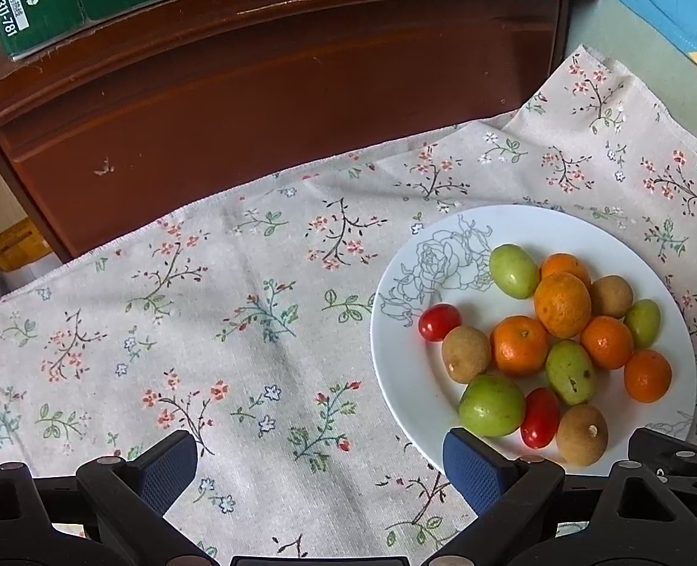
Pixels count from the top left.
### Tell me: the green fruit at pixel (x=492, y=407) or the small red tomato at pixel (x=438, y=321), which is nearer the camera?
green fruit

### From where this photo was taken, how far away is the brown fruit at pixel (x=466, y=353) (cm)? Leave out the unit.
21.5

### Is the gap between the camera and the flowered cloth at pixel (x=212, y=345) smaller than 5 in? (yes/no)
No

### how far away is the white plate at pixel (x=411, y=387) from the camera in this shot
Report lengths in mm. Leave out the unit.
219

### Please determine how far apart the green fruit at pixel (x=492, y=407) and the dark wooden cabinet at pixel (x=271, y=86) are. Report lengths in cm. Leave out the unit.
23.4

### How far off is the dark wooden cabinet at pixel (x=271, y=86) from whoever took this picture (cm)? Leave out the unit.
27.4

